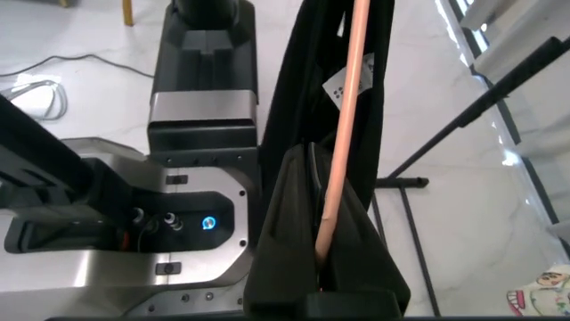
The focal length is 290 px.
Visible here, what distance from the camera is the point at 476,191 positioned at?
124.5cm

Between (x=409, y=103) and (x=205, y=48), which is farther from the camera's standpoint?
(x=409, y=103)

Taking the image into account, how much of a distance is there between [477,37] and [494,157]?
76.9 centimetres

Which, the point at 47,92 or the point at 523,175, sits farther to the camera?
the point at 523,175

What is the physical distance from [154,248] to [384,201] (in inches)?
38.80

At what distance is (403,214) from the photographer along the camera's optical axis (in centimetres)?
113.8

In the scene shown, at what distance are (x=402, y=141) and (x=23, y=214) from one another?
4.318 ft

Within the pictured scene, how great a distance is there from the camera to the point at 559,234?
3.846ft

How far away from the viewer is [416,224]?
1129 millimetres

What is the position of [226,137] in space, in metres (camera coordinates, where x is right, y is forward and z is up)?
(-0.076, 0.396, 0.030)

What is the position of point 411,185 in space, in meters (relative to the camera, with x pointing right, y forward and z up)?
(0.533, 1.184, -0.105)

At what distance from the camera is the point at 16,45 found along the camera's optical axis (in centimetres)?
117.0

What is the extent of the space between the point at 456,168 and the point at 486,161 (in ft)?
0.598

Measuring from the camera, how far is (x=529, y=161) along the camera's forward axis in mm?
1331

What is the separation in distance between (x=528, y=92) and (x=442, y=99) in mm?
390

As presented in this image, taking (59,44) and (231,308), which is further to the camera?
(59,44)

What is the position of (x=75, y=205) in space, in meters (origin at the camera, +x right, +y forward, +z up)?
(-0.157, 0.217, -0.035)

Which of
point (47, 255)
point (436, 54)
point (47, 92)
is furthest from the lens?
point (436, 54)

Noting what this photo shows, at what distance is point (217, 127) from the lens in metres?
0.390

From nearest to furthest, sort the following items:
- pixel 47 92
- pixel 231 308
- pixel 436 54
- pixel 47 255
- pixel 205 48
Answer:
pixel 47 255 < pixel 231 308 < pixel 205 48 < pixel 47 92 < pixel 436 54

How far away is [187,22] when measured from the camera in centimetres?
44.3

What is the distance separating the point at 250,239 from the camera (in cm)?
34.7

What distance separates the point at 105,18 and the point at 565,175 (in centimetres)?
213.9
